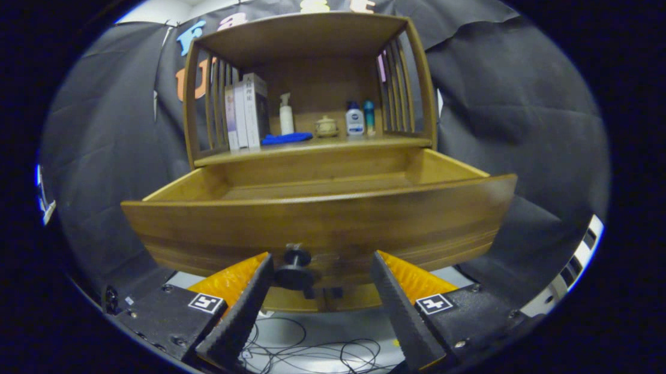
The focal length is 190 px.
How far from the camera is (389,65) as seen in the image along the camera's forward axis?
464mm

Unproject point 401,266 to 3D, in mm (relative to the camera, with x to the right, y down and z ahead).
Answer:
(47, 63, 117)

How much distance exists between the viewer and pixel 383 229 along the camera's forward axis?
0.166 metres

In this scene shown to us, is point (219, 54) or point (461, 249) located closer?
point (461, 249)

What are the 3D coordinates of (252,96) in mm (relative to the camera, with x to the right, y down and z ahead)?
(-234, -305, 473)

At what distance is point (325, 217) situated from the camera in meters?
0.158

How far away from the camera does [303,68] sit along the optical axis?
1.902 feet

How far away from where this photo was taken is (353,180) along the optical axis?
0.497m

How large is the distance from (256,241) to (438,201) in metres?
0.174

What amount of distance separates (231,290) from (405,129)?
0.545 meters

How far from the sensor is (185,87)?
0.274 metres

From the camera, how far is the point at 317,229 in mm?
162

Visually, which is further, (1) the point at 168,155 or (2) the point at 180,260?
(1) the point at 168,155

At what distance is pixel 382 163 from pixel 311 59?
52.9 centimetres

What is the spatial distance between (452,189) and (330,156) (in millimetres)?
344

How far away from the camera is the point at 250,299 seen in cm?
8.0

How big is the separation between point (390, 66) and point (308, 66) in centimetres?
31.0

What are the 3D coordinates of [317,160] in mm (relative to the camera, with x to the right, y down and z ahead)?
(-37, -73, 471)

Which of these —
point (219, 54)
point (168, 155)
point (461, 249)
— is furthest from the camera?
point (168, 155)

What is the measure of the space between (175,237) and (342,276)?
8.07 inches

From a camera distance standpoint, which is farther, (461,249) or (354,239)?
(461,249)

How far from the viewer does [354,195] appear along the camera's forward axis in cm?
15.3

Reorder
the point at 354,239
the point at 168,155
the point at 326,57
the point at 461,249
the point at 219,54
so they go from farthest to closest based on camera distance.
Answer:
the point at 168,155
the point at 326,57
the point at 219,54
the point at 461,249
the point at 354,239
